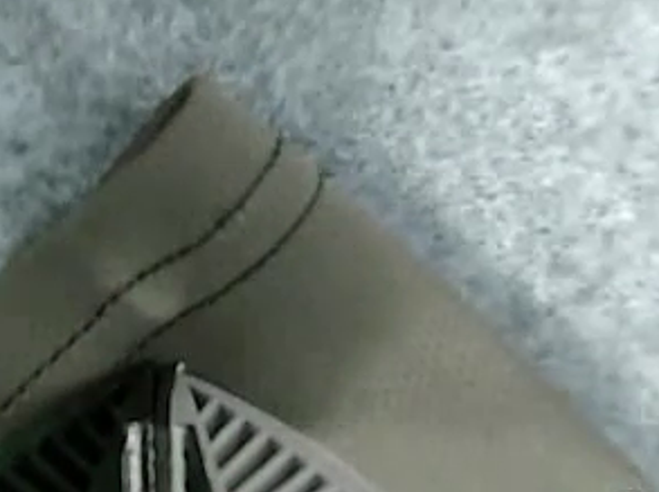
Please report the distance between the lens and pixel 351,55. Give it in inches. About 4.8 inches.
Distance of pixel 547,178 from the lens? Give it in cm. The camera is 12.9 centimetres from pixel 547,178.
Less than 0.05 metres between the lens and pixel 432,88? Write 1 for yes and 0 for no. 0
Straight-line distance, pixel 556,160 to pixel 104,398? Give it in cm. My estimate is 6.1 centimetres.
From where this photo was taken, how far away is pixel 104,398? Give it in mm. The camera is 117 millimetres from pixel 104,398.
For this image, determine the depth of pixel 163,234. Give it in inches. Maybe 4.7 inches.
